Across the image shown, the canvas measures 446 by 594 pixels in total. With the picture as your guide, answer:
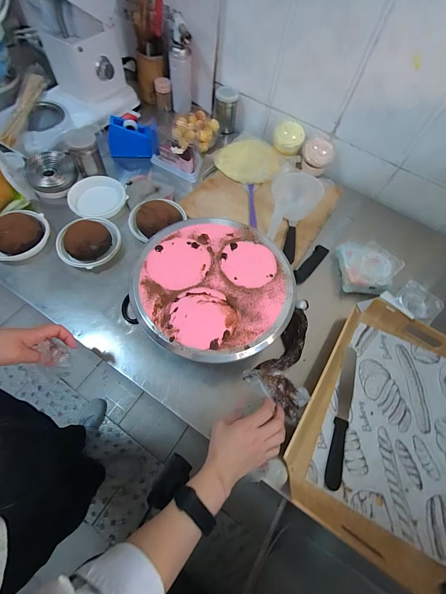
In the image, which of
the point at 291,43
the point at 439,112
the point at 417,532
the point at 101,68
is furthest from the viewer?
the point at 101,68

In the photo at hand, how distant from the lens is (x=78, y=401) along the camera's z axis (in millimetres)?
1174

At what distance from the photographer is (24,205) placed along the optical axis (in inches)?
25.69

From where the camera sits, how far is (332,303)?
0.654m

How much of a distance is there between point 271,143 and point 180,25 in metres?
0.364

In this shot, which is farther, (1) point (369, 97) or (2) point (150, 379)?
(1) point (369, 97)

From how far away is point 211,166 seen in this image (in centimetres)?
79.5

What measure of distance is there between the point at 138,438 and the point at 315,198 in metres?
1.108

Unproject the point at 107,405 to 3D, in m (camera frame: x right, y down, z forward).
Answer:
(-0.494, 0.463, 1.177)

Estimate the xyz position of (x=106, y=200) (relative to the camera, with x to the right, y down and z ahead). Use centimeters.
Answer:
(-31.0, -25.6, 73.2)

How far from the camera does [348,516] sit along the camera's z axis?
45.5cm

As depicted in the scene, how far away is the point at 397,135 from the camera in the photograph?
2.213 feet

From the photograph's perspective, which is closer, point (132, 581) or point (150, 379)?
point (132, 581)

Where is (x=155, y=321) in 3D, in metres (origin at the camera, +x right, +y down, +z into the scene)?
(-0.109, 0.039, 0.446)

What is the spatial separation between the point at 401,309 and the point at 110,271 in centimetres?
64.6

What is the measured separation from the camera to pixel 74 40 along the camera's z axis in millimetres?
688

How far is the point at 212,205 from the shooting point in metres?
0.733

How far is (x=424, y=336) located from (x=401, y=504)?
0.328 metres

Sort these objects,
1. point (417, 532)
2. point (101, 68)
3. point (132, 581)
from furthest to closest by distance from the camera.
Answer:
1. point (101, 68)
2. point (417, 532)
3. point (132, 581)

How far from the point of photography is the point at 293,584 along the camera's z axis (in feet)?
2.659

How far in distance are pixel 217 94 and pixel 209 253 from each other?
2.014 feet

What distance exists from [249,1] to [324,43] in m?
0.209

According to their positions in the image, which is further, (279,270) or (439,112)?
(439,112)
